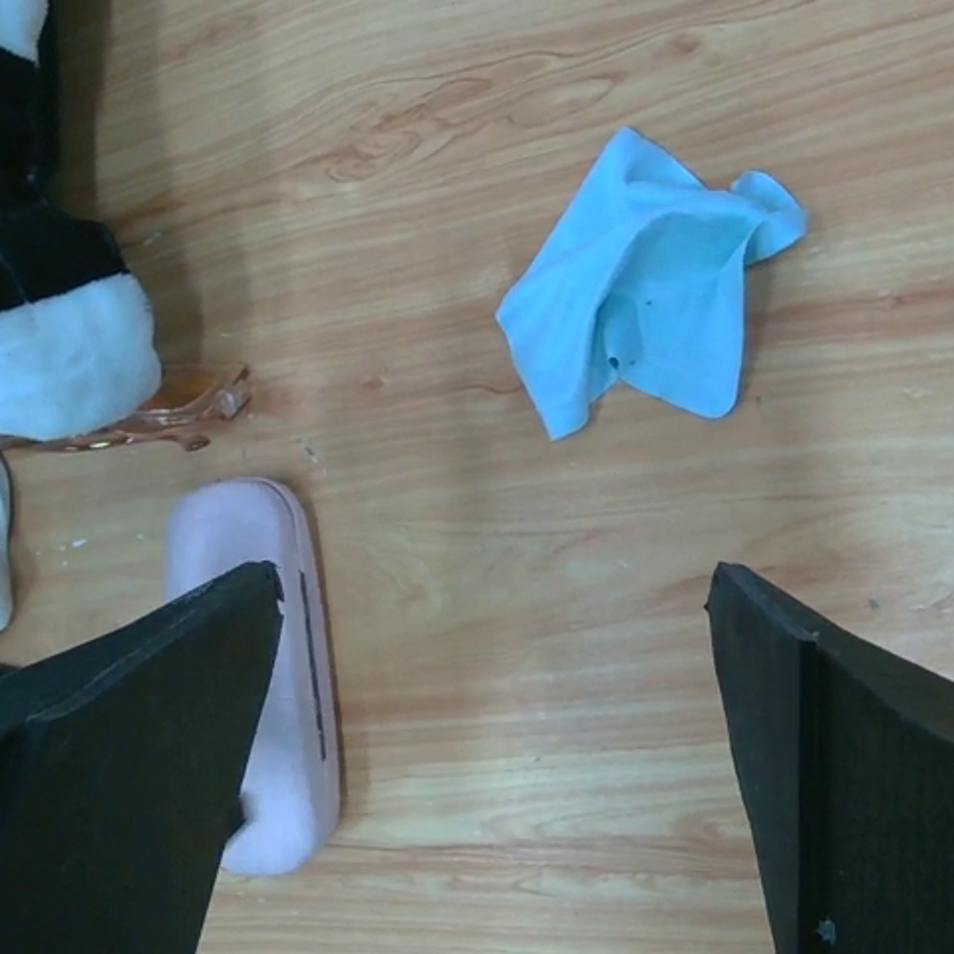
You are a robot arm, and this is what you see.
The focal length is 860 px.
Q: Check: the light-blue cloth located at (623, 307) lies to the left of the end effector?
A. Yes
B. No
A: B. No
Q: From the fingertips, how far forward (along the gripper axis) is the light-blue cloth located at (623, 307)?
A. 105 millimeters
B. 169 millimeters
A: B. 169 millimeters
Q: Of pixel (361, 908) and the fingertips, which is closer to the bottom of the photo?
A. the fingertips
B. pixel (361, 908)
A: B. pixel (361, 908)
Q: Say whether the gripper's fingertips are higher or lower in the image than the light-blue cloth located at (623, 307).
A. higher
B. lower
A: B. lower
